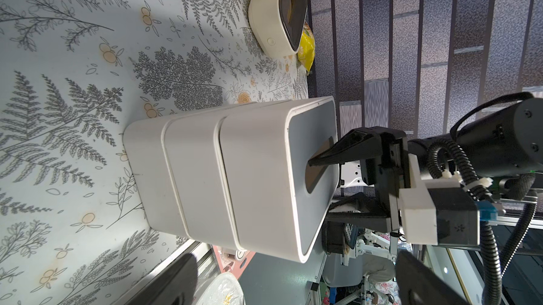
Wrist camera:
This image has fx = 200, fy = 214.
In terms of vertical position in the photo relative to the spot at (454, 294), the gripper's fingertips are further up.
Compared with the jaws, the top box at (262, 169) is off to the left.
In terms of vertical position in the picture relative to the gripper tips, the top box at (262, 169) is further up.
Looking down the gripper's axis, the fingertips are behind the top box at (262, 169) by 6 cm.
